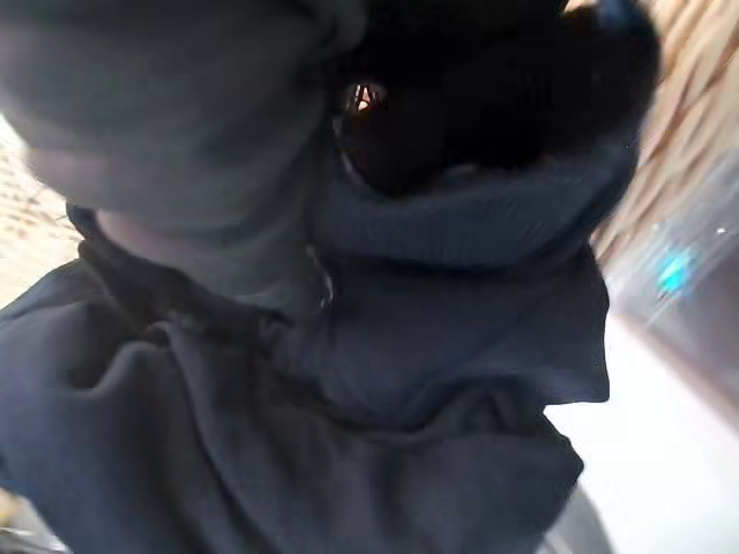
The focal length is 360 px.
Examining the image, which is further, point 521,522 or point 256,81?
point 521,522

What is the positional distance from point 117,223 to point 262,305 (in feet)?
0.12

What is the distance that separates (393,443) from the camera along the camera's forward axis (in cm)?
9.9

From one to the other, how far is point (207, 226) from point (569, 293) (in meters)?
0.09

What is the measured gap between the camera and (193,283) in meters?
0.10

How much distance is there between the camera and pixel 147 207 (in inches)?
2.70

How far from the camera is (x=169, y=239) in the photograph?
7.8cm

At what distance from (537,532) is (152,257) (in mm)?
127

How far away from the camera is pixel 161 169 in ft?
0.20

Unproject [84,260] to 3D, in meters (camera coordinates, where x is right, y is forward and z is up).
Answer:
(-0.086, 0.117, 0.011)

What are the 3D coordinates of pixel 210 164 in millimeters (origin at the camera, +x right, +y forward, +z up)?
(-24, 61, 22)

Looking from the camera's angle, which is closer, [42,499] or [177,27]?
[177,27]

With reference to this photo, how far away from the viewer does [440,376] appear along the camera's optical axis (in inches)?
3.70

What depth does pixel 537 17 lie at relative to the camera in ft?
0.24

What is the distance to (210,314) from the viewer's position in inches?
4.28

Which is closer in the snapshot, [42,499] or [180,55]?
[180,55]

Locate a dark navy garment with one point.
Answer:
(345, 439)

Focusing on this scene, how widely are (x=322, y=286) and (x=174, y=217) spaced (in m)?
0.05
